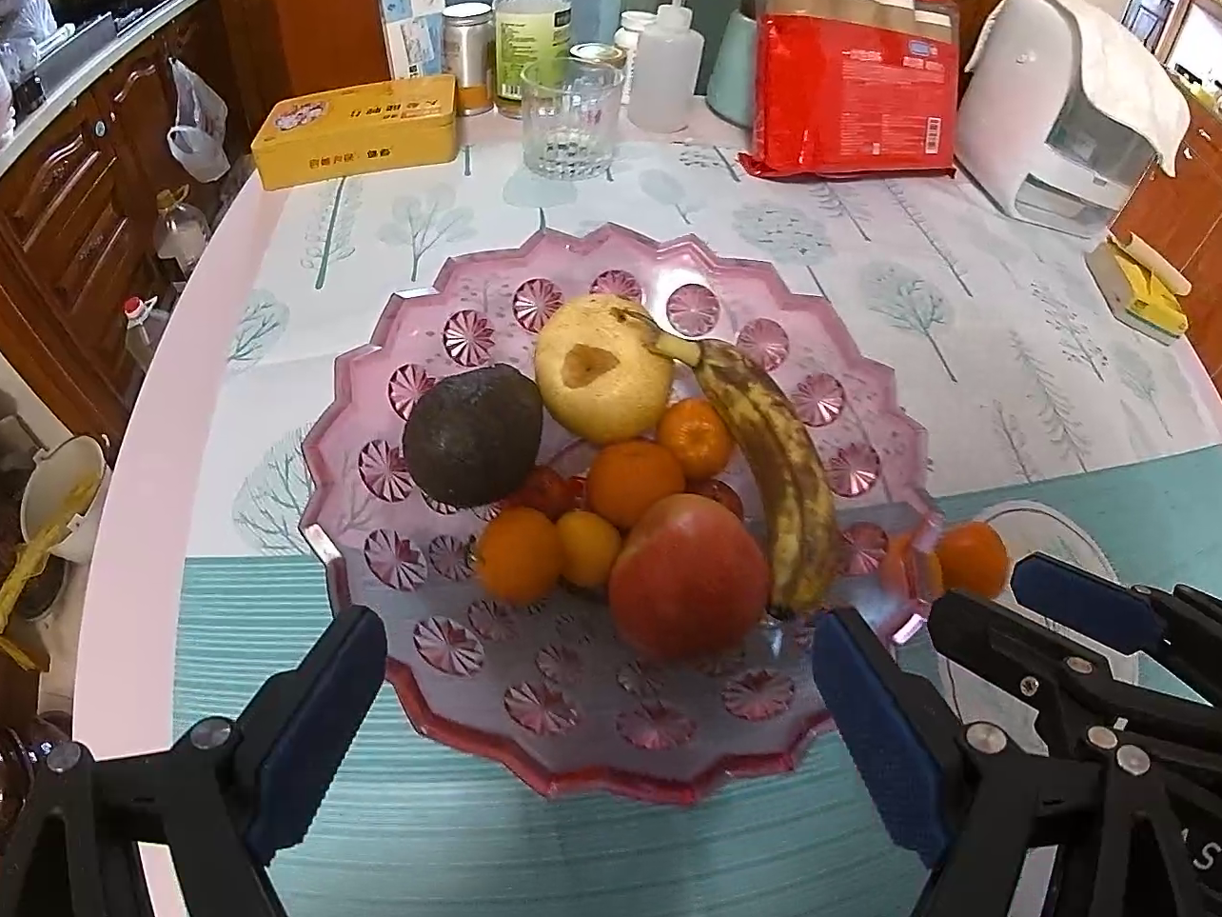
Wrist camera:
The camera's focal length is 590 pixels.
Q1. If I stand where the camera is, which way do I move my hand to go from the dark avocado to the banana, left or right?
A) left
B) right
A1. B) right

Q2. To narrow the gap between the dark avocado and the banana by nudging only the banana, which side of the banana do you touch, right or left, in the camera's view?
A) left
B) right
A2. B) right

